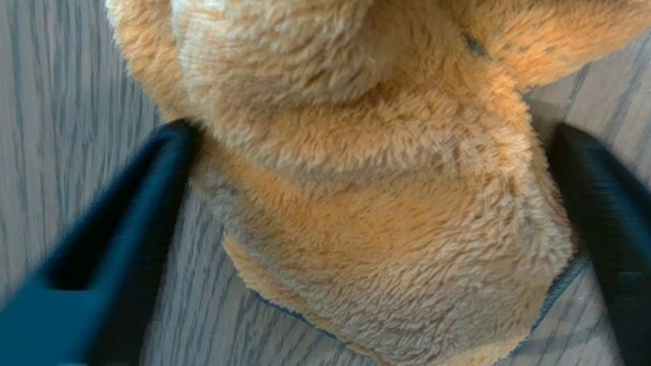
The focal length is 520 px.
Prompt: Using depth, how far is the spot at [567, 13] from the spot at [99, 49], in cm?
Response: 11.5 cm

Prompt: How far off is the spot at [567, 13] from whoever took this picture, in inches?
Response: Roughly 3.6 in from the viewpoint.

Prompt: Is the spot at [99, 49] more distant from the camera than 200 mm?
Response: no

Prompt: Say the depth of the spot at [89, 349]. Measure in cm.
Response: The depth is 6.7 cm.

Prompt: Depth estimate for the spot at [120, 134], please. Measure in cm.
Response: It's about 14.8 cm away.

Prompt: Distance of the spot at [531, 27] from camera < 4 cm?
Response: no

